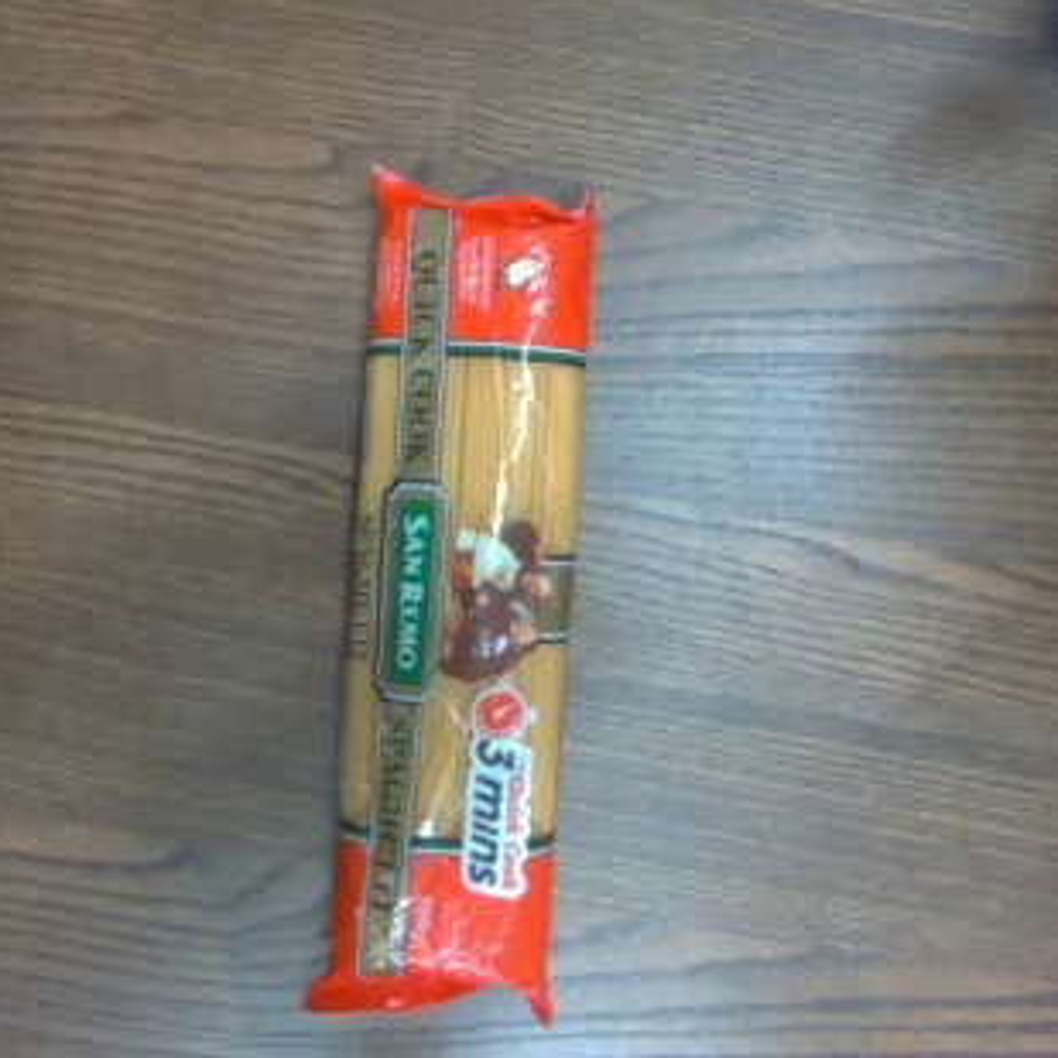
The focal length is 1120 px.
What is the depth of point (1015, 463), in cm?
44.9
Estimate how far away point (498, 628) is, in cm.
40.8
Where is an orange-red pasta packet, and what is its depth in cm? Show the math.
Position in the image: (481, 299)
Edge pixels: (353, 592), (569, 604)
Size in pixels = √((569 - 353)² + (604 - 592)²) = 216 px
True size ≈ 8.1 cm
Depth = focal length · true size / size in pixels = 1120 · 8.1 / 216 = 42.0 cm
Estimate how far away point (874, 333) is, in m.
0.450
